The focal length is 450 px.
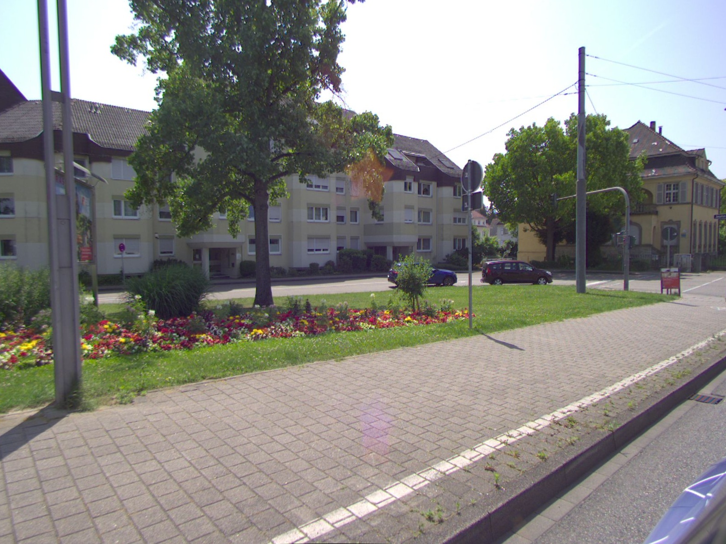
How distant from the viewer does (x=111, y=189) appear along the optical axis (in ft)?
101

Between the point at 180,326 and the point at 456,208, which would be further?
the point at 456,208

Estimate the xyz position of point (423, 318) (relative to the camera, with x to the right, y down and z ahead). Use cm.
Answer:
(131, 99, 995)

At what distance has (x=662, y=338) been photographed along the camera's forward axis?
8.71 metres

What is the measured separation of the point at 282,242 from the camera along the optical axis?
38739 mm

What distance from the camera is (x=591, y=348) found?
739cm

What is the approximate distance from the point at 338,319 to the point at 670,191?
4849cm

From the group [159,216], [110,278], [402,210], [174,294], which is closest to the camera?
[174,294]

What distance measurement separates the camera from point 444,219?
46.9m

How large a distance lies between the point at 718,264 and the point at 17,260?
48657mm

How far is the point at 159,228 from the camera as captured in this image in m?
34.4

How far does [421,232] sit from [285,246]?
1457 cm

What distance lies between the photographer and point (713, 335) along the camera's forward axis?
934cm

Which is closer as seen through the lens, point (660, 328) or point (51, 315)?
point (51, 315)

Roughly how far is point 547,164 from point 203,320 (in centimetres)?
3704

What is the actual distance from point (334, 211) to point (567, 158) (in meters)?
20.3

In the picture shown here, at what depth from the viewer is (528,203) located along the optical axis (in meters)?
39.8

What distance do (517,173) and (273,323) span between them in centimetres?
3669

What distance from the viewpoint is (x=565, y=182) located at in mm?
37946

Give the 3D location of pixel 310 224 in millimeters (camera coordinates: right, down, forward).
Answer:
(-4633, -3970, 39117)

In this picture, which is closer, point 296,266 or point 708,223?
point 296,266

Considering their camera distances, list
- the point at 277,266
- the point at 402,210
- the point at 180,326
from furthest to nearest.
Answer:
the point at 402,210
the point at 277,266
the point at 180,326

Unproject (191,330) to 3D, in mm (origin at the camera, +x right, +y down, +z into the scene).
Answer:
(-2778, 909, 7143)
